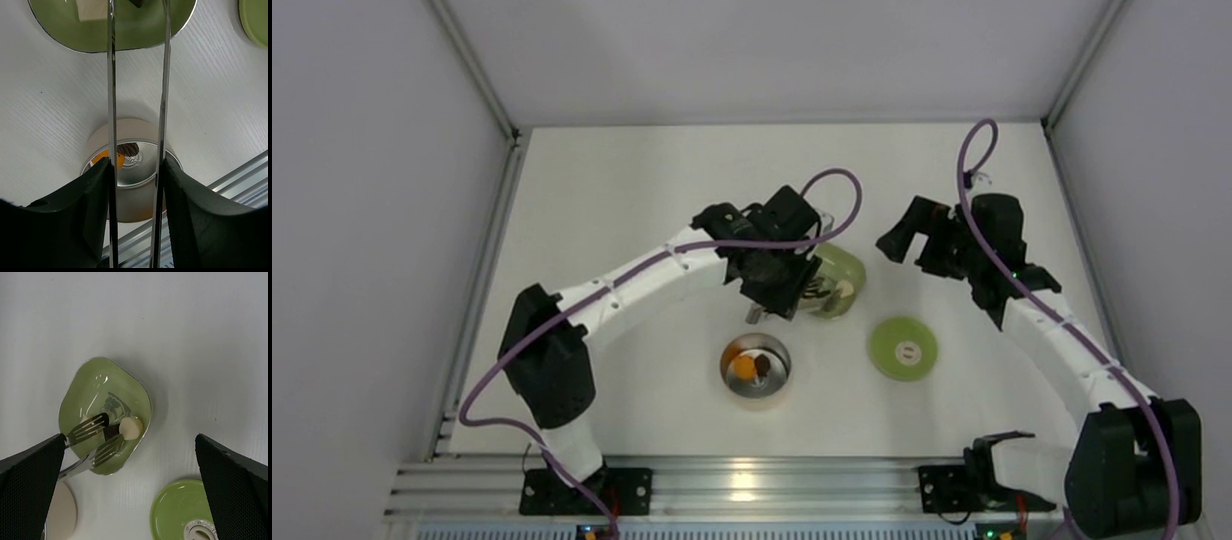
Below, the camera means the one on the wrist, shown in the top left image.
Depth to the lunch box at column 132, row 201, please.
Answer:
It's about 29.1 cm away.
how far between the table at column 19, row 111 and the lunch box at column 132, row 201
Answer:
17.9 cm
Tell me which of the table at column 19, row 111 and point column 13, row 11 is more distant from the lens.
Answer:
My answer is the table at column 19, row 111.
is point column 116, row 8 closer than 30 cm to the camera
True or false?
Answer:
true
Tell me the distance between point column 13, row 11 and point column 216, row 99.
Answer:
Around 24.0 cm, point to point.
